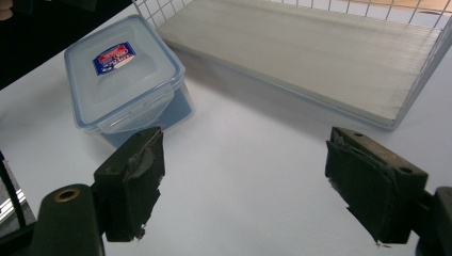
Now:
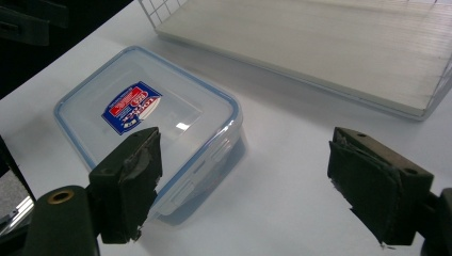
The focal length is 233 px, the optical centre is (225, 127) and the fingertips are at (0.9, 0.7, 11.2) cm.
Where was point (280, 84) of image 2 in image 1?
[266, 92]
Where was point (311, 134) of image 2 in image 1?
[292, 139]
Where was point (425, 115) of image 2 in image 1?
[395, 125]
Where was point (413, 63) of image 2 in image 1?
[386, 77]
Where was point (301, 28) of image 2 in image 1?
[288, 40]
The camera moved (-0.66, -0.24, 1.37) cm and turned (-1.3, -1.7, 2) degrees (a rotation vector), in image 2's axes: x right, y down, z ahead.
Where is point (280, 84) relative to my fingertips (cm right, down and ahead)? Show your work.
In image 1: (266, 92)
Lens distortion: small
Corrected for the turn = (266, 92) rotated by (1.3, 1.7, -2) degrees = (272, 85)
Shift in x = 272 − 280 = -8 px, too small to triangulate
Depth by eye ≈ 27.5 cm
Right of the camera = (x − centre x) × depth / focal length = (280 − 225) × 27.5 / 233 = 6.5 cm
Down from the camera = (y − centre y) × depth / focal length = (84 − 127) × 27.5 / 233 = -5.1 cm
Offset = (right, down, depth) − fingertips = (6.5, -5.1, 27.5) − (0.9, 0.7, 11.2) = (5.6, -5.8, 16.3) cm
If I closed now, would that point be between the fingertips? no
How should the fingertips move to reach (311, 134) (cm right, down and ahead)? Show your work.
In image 1: (292, 139)
Lens distortion: small
Corrected for the turn = (292, 139) rotated by (1.3, 1.7, -2) degrees = (300, 131)
Shift in x = 300 − 311 = -11 px
Pixels from centre = 300 − 225 = 75 px
Depth = (focal length × move right − pixels from centre × move ahead) / shift = (233 × (-0.66) − 75 × 1.37) / (-11) = (-153.78 − 102.75) / (-11) = -256.53 / (-11) = 23.3 cm
Right of the camera = (x − centre x) × depth / focal length = (311 − 225) × 23.3 / 233 = 8.6 cm
Down from the camera = (y − centre y) × depth / focal length = (134 − 127) × 23.3 / 233 = 0.7 cm
Offset = (right, down, depth) − fingertips = (8.6, 0.7, 23.3) − (0.9, 0.7, 11.2) = (7.7, 0.0, 12.1) cm
If I closed now, would that point be between the fingertips? no
